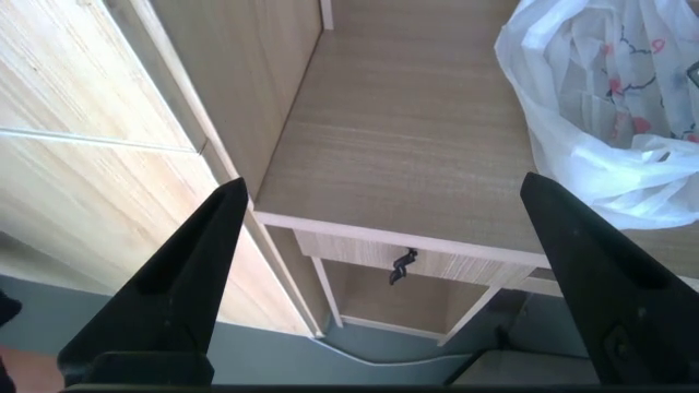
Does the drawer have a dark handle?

Yes, there is a dark handle on the drawer front.

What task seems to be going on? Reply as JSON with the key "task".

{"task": "possibly reaching toward the desk or its drawer; the exact task is unclear"}

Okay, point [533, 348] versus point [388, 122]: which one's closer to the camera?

point [388, 122]

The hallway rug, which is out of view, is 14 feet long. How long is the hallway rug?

14 feet

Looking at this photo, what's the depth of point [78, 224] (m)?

0.457

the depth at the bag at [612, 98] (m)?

0.425

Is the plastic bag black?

No, the plastic bag is mostly white.

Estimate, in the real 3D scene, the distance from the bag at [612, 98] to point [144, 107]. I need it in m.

0.493

